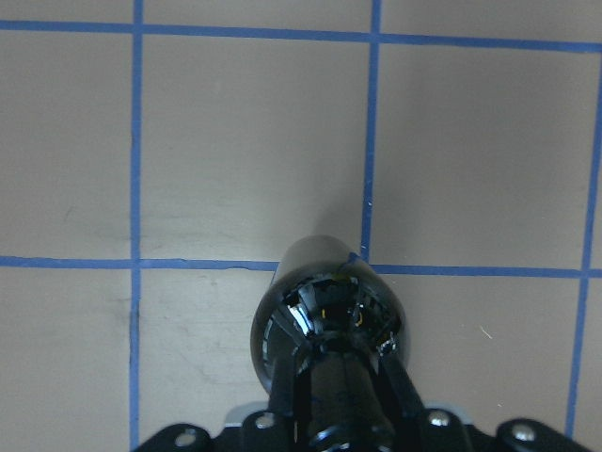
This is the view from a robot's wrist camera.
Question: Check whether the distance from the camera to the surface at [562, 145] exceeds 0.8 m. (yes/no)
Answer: no

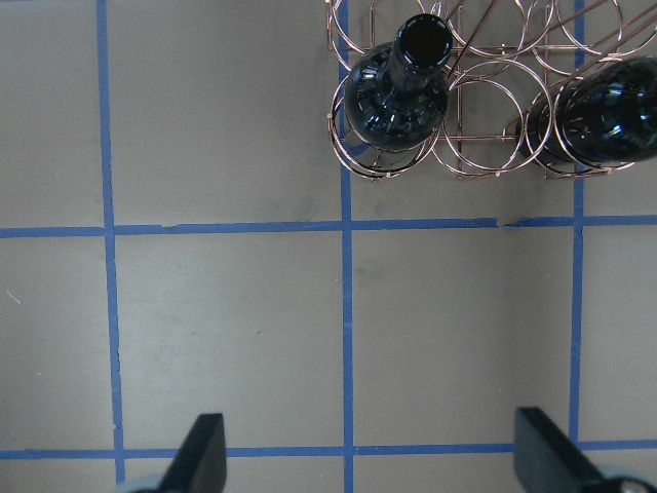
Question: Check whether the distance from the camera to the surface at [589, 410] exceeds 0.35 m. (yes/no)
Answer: yes

